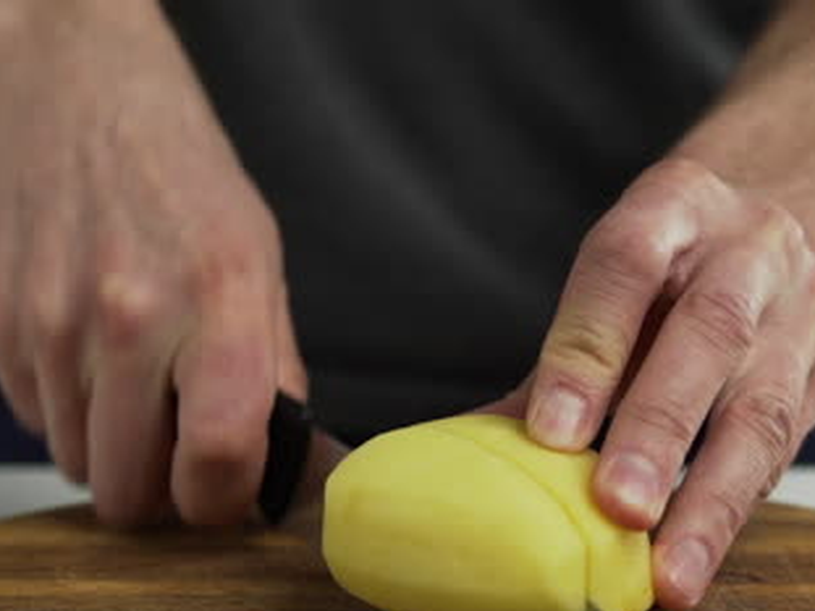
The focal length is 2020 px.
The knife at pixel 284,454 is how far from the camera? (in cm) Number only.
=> 62.8
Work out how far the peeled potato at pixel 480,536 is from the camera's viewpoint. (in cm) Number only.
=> 52.6
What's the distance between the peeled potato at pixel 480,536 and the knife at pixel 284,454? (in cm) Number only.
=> 11.9
